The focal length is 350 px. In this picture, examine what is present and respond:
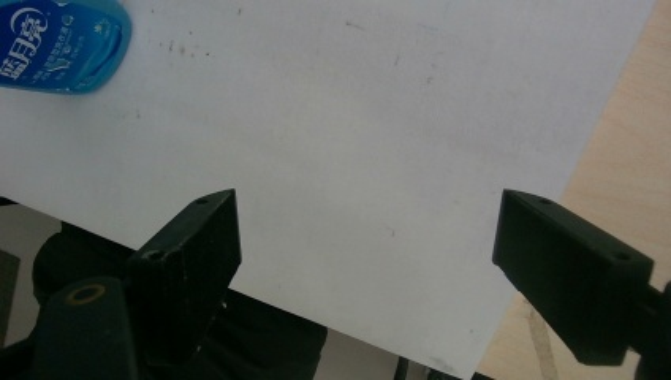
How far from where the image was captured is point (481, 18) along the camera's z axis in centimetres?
23.4

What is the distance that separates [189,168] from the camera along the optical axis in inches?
11.51

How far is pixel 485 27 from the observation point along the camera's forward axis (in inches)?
9.22

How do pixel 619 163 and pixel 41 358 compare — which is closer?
pixel 41 358

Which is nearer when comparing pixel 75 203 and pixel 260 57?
pixel 260 57

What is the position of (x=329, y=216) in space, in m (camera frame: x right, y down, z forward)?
(-0.004, 0.021, 0.277)

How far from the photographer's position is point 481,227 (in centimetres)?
25.7

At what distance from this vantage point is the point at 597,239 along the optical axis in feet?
0.229

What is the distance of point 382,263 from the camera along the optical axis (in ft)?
0.905

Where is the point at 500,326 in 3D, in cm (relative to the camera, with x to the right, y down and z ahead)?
(13.8, 11.4, 28.5)

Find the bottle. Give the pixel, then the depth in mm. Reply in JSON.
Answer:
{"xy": [59, 48], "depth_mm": 232}

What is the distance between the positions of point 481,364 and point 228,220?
28.7 centimetres

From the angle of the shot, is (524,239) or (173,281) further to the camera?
(524,239)

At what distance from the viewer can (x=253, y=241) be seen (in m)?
0.293

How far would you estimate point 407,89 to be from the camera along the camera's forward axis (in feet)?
0.820

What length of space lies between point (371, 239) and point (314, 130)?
0.097 meters

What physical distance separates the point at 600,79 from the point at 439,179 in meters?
0.122

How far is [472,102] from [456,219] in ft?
0.283
